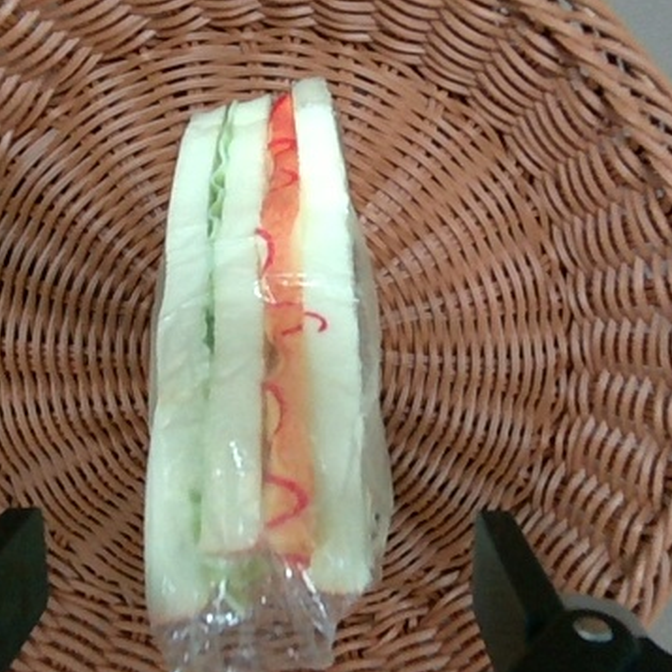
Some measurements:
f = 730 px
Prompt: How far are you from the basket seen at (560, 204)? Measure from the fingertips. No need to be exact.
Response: 6 in.

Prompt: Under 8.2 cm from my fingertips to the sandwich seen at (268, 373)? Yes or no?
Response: yes

